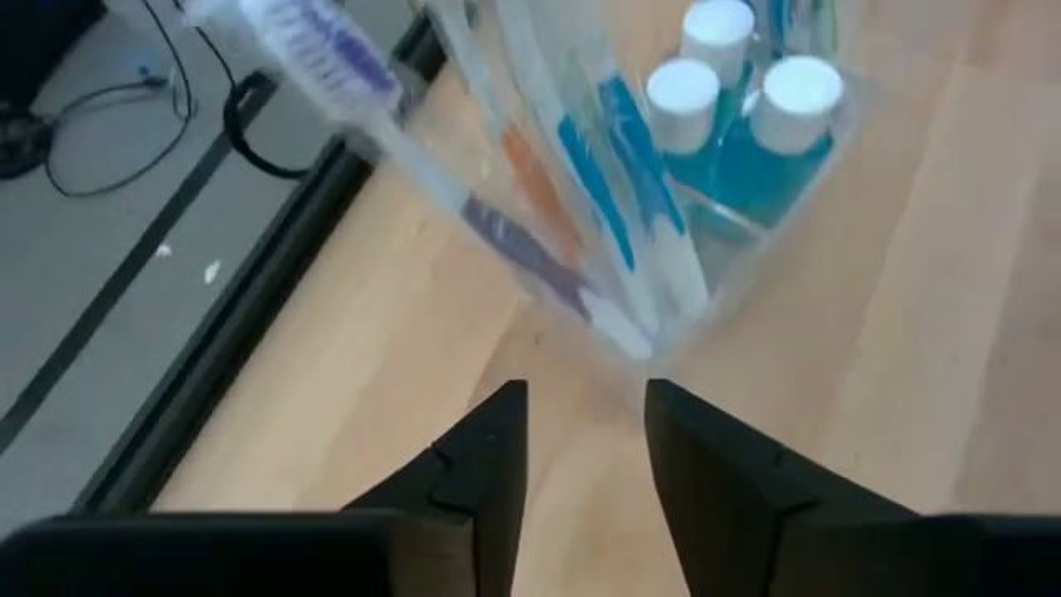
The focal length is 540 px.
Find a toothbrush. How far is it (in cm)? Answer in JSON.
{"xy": [310, 35], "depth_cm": 10.2}
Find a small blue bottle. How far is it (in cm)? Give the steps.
Location: (775, 148)
Edges: (748, 116), (821, 162)
Span in pixels = √((821 − 748)² + (162 − 116)²) = 86 px
True span ≈ 2.8 cm
Depth = focal length × true span / span in pixels = 540 × 2.8 / 86 = 17.6 cm
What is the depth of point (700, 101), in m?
0.165
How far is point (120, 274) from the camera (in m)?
1.413
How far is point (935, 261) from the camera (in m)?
0.230
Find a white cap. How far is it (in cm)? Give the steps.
Location: (708, 35)
Edges: (684, 32), (747, 47)
Span in pixels = √((747 − 684)² + (47 − 32)²) = 65 px
True span ≈ 2.0 cm
Depth = focal length × true span / span in pixels = 540 × 2.0 / 65 = 16.6 cm
